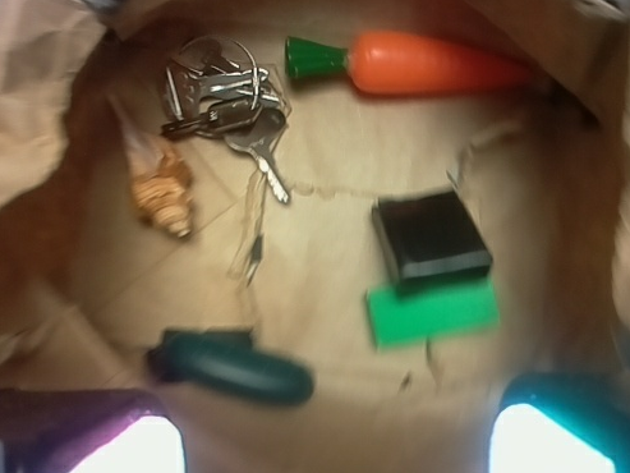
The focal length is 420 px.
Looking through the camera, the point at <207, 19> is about 22.0 centimeters away.
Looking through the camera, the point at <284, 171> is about 22.3 centimeters away.
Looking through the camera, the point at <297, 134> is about 22.5 centimeters away.
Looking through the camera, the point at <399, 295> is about 20.3 centimeters away.
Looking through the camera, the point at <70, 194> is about 21.0 centimeters away.
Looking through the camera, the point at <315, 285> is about 21.8 centimeters away.
